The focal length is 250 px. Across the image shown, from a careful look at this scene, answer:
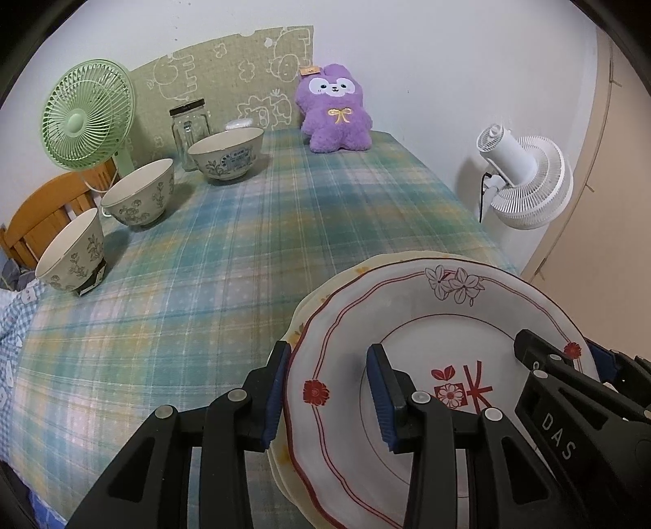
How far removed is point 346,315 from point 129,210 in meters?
0.301

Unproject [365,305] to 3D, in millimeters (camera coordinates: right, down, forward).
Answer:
(19, 11, 131)

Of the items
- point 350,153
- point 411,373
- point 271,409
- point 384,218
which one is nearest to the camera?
point 271,409

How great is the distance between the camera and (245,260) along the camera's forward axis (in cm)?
23.3

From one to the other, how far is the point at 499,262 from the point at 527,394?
211 mm

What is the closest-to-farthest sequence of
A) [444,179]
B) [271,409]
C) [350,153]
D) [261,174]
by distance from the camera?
1. [271,409]
2. [261,174]
3. [350,153]
4. [444,179]

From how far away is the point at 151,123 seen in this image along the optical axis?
0.393 meters

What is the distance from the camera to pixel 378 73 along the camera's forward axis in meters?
0.409

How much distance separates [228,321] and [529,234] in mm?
1252

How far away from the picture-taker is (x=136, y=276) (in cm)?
22.3

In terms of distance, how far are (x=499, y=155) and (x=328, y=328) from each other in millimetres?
575

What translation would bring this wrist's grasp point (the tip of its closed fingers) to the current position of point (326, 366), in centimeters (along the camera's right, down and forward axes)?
(-0.1, 0.2, -2.3)

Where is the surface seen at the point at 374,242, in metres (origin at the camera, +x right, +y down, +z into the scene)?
(0.046, -0.041, 0.245)

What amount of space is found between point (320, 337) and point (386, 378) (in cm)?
3.8

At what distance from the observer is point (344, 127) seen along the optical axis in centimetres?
38.1

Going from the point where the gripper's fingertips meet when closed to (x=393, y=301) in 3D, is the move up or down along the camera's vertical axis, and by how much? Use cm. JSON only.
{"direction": "up", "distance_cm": 2.5}

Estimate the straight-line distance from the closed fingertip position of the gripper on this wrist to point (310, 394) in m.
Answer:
0.037

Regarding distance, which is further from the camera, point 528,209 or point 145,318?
point 528,209

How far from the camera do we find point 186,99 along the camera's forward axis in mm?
380

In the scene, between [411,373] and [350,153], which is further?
[350,153]

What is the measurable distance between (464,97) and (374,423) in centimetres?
73.3

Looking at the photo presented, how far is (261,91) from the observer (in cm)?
41.4

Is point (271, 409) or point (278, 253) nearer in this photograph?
point (271, 409)

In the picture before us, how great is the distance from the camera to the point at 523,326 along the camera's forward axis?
12.3cm

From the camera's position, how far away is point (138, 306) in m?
0.197

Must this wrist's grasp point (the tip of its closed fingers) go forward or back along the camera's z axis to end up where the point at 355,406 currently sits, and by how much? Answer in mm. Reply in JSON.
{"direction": "back", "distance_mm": 21}

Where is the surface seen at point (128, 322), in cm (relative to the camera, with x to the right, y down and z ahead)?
(-19.4, 3.8, 18.4)
